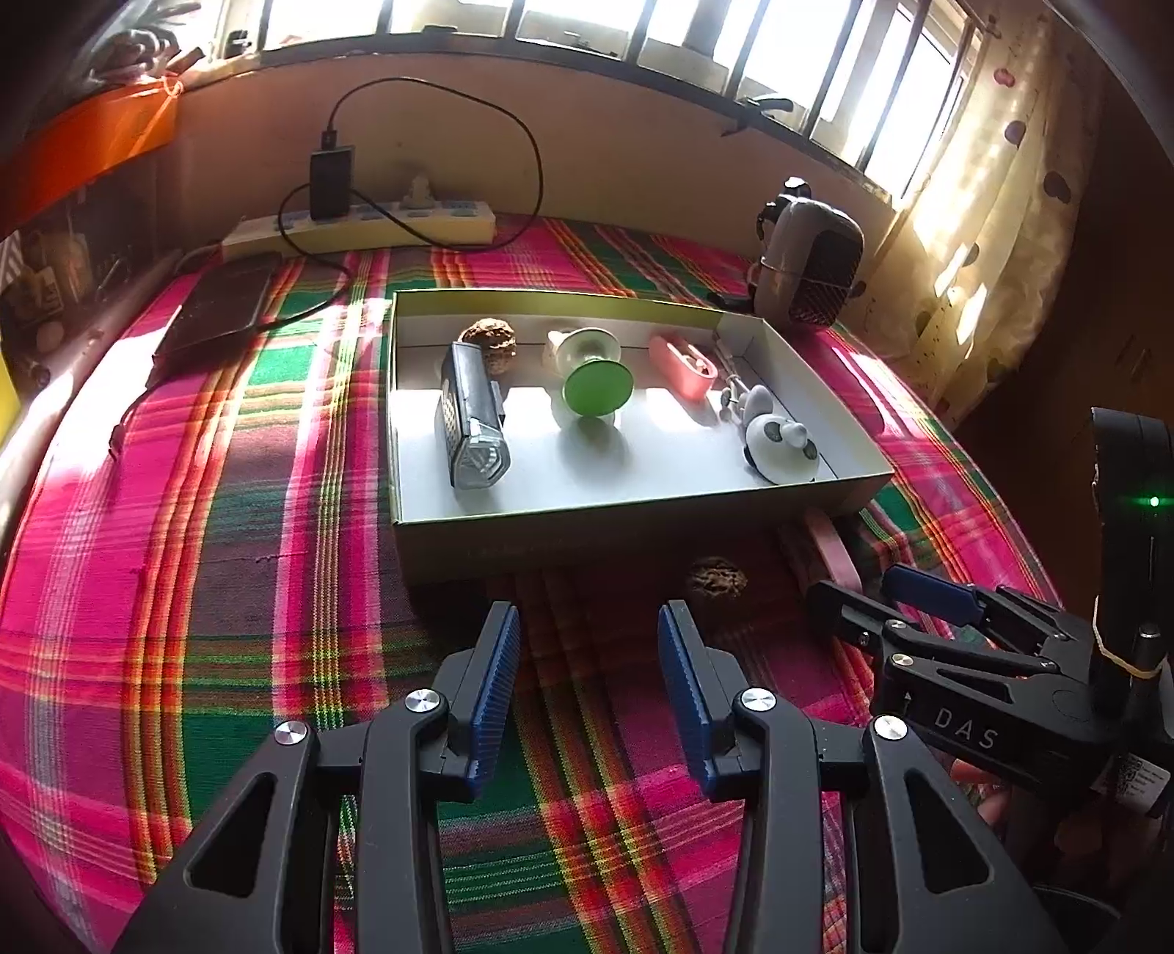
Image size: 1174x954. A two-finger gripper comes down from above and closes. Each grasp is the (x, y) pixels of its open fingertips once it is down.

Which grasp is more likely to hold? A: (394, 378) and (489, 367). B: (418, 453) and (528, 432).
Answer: B

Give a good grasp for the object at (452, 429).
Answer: [[417, 429], [522, 425]]

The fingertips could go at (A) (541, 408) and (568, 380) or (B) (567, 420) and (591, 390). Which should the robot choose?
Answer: B

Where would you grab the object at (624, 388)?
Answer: [[518, 403], [660, 411]]

